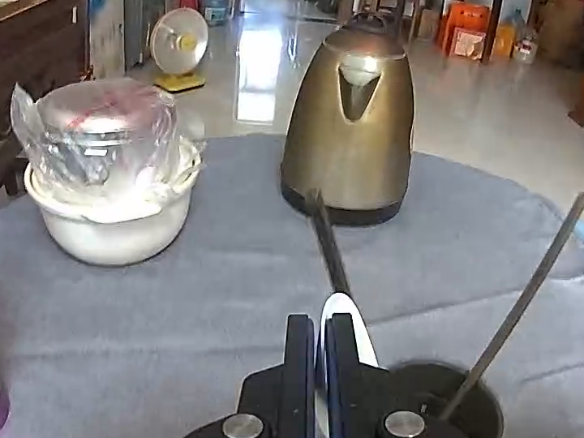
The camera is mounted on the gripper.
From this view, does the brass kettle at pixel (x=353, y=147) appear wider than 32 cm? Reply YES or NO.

NO

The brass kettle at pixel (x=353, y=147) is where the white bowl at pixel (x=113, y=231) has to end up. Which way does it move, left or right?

right

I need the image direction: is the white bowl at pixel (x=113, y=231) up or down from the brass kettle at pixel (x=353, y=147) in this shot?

down

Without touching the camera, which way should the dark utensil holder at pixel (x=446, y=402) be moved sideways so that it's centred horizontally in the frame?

left

